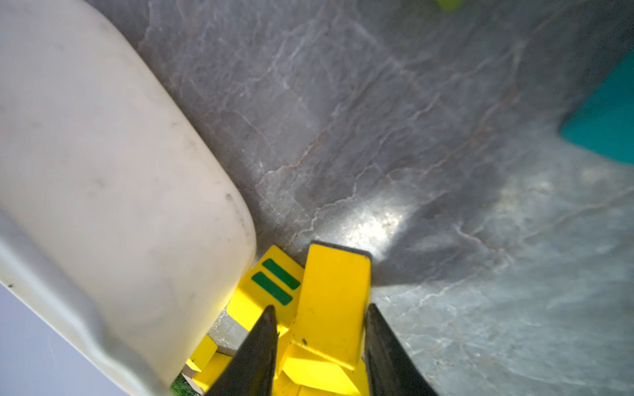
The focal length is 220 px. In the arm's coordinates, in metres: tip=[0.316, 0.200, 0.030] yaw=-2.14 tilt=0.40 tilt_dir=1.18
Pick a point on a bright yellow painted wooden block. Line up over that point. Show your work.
Bright yellow painted wooden block: at (335, 287)
Where the gripper would land: (319, 319)
Error right in the picture ≈ 0.005 m
Error up in the picture ≈ 0.015 m
Picture right, in the arm's axes = (cos(yaw), sin(yaw)) = (cos(-2.14), sin(-2.14)) = (-0.539, -0.842)
Picture up, in the arm's axes = (-sin(yaw), cos(yaw)) = (0.842, -0.539)
Move = error right × picture right + error up × picture up = 0.005 × (-0.539, -0.842) + 0.015 × (0.842, -0.539) = (0.010, -0.012) m
Goal = tip + move = (0.316, 0.200) + (0.010, -0.012) = (0.326, 0.188) m
Distance to move = √(0.010² + (-0.012)²) = 0.016 m
Lined up before the move (within 0.02 m)? 0.016 < 0.02, so yes
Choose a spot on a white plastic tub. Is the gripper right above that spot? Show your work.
White plastic tub: at (95, 187)
Where the gripper would land: (319, 319)
Error right in the picture ≈ -0.051 m
Error up in the picture ≈ 0.063 m
Picture right, in the arm's axes = (cos(yaw), sin(yaw)) = (cos(-2.14), sin(-2.14)) = (-0.539, -0.842)
Picture up, in the arm's axes = (-sin(yaw), cos(yaw)) = (0.842, -0.539)
Move = error right × picture right + error up × picture up = -0.051 × (-0.539, -0.842) + 0.063 × (0.842, -0.539) = (0.081, 0.009) m
Goal = tip + move = (0.316, 0.200) + (0.081, 0.009) = (0.397, 0.209) m
Distance to move = √(0.081² + 0.009²) = 0.081 m
Lined up (within 0.02 m)? 0.081 ≥ 0.02, so no
